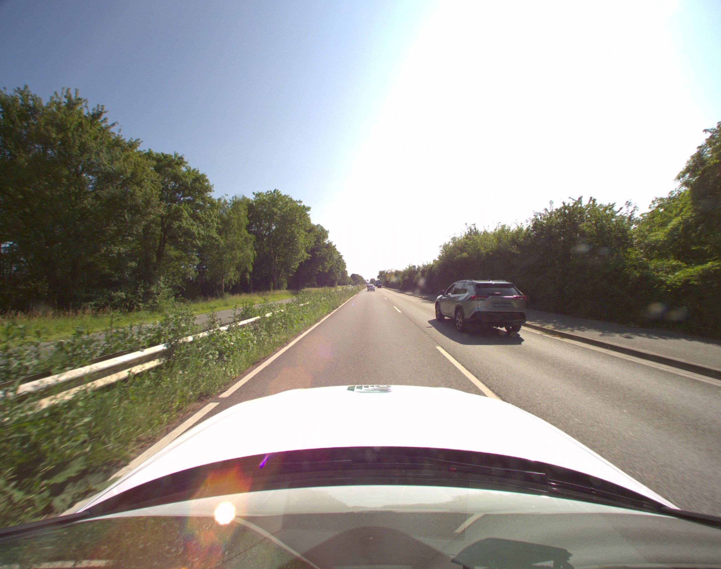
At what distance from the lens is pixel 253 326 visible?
6658mm

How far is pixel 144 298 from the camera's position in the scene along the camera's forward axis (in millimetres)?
18451

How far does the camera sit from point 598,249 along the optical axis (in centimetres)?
1047

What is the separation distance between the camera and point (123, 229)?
53.7ft

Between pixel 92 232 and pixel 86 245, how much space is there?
4.61 ft

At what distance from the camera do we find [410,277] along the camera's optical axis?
55449mm

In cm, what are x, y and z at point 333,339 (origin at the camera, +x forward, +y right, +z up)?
(743, -89, -154)

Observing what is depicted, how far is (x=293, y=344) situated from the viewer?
22.5ft

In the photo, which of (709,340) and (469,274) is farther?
(469,274)

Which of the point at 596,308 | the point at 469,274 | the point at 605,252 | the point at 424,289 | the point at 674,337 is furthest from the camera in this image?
the point at 424,289

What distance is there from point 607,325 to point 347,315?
9682 millimetres

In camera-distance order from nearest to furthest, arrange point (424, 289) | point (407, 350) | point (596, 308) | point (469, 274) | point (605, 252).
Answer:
point (407, 350), point (596, 308), point (605, 252), point (469, 274), point (424, 289)

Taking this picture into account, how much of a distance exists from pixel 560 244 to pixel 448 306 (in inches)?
307

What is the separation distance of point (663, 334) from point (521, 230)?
844 centimetres

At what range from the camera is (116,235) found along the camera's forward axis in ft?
52.5

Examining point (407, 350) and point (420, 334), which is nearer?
point (407, 350)

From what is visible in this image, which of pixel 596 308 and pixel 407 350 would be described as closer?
pixel 407 350

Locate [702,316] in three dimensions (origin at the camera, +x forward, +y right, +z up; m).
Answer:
(6.78, 8.47, -0.84)

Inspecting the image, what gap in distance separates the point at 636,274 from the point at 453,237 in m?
20.6

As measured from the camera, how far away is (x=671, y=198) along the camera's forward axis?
37.0ft

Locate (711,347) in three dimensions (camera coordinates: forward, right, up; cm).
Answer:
(567, 727, -134)

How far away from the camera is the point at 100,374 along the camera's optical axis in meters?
3.10

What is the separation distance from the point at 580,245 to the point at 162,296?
25.8 meters
